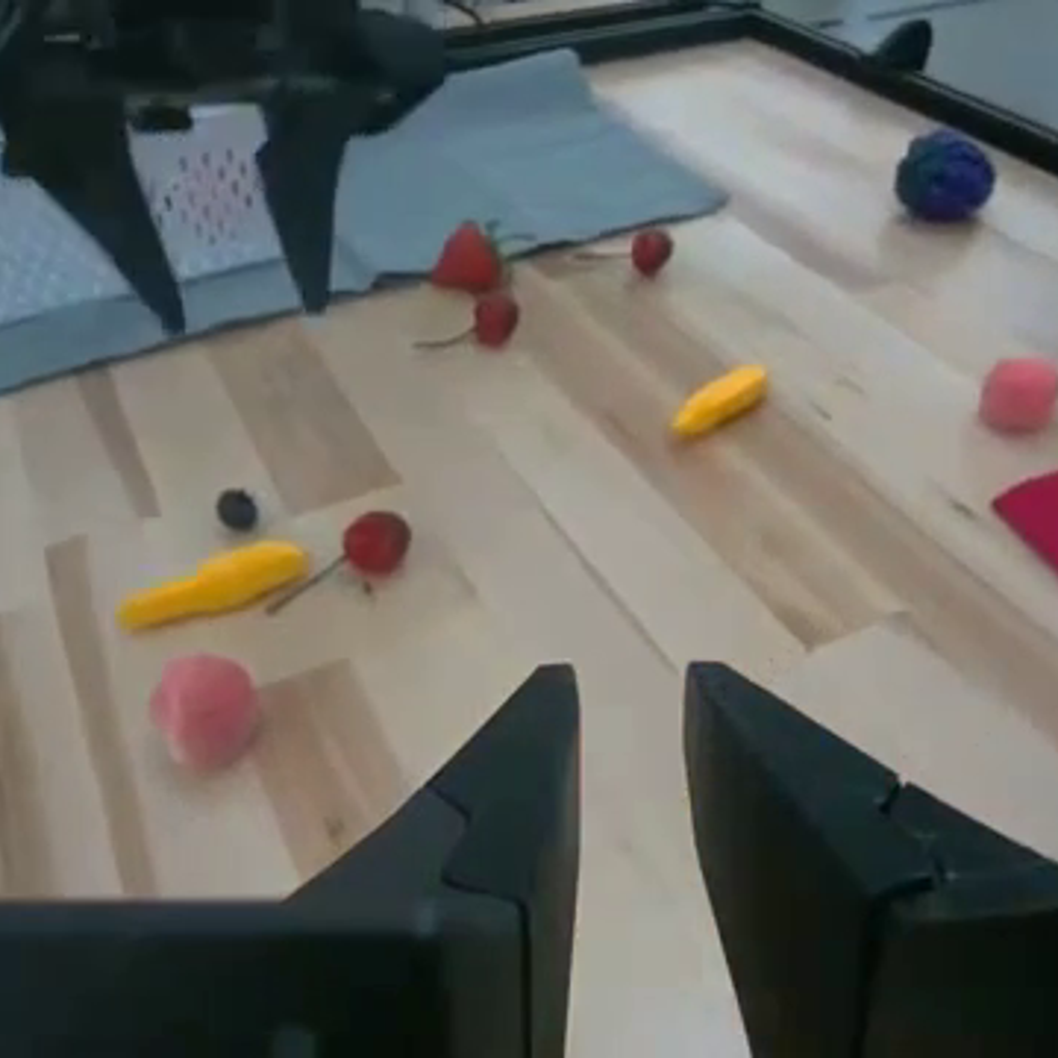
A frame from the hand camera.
| the pink ball at 207,692 observed depth | 27 cm |
| the pink ball at 207,692 width (real) | 3 cm |
